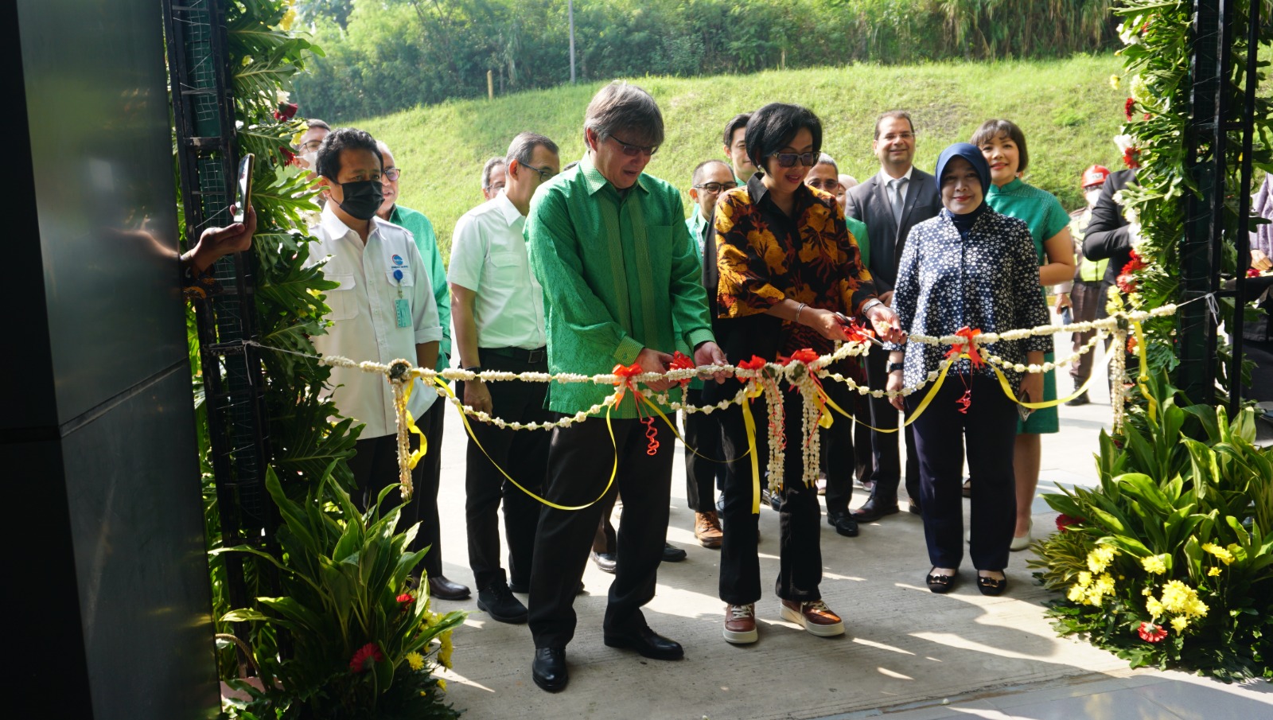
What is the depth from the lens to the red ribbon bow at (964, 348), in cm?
370.7
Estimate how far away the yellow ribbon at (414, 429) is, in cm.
345.4
